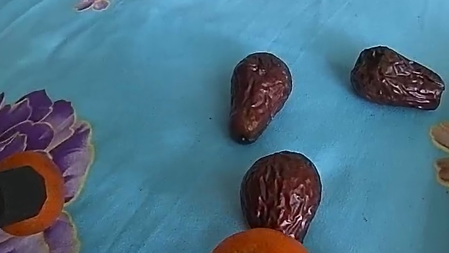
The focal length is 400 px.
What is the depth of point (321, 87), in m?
0.24
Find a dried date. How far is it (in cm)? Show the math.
Pixel: (281, 193)
Opposite edges: (241, 181), (320, 203)
Apparent size = √((320 − 241)² + (203 − 181)²) = 82 px
Actual size ≈ 3.4 cm
Distance from the camera = focal length × actual size ÷ apparent size = 400 × 3.4 ÷ 82 = 16.6 cm
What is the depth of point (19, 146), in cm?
21.4
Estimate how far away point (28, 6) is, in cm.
34.0
